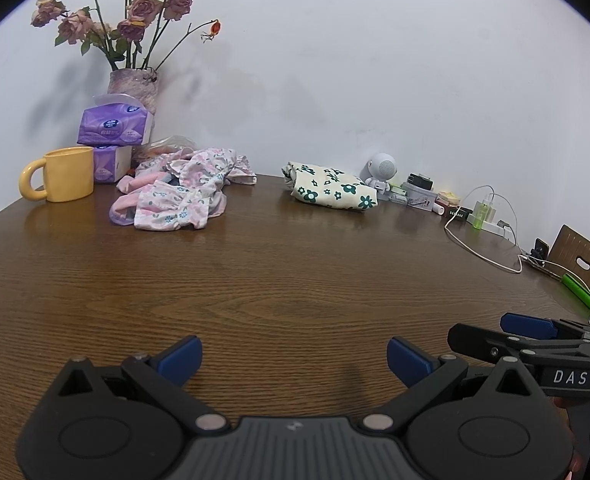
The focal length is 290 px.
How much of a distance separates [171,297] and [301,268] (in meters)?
0.136

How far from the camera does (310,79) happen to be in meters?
0.679

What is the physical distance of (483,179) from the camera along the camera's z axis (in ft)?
3.018

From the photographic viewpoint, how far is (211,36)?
480mm

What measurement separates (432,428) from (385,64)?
0.887m

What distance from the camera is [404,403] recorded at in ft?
0.208

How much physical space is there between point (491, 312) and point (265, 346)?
0.956 feet

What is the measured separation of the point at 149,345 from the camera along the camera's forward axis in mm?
153

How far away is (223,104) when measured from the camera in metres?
0.658

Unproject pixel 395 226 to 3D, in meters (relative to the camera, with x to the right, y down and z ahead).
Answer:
(0.197, -0.028, 0.537)

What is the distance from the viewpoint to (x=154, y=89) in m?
0.531

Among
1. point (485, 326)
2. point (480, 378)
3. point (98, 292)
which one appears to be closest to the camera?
point (480, 378)

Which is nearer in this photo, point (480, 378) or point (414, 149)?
point (480, 378)

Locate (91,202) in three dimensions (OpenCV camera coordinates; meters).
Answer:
(-0.310, -0.067, 0.354)

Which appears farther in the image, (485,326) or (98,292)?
(485,326)

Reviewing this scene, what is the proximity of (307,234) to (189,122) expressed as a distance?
49.1 centimetres

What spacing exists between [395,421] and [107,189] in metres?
0.524

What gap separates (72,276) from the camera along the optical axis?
0.628ft

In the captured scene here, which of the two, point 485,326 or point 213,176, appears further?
point 213,176

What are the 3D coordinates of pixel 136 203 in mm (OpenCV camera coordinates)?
(-189, -48, 302)

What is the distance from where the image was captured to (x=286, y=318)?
0.688 ft

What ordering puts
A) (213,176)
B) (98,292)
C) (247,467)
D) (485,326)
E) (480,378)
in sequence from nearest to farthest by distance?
(247,467) → (480,378) → (98,292) → (485,326) → (213,176)

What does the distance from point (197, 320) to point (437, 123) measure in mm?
929
